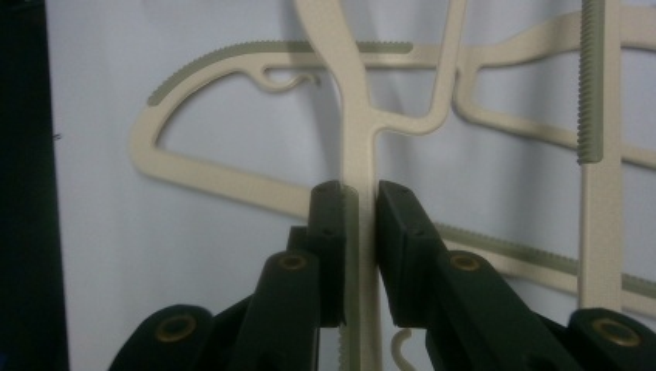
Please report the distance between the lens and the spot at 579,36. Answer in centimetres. 14.5
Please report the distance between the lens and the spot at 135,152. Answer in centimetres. 14.8
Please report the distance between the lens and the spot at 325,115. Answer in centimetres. 14.7
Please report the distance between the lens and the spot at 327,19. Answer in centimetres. 10.6
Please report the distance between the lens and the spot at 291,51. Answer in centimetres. 15.2
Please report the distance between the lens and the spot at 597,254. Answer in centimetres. 8.6
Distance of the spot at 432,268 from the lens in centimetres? 6.8
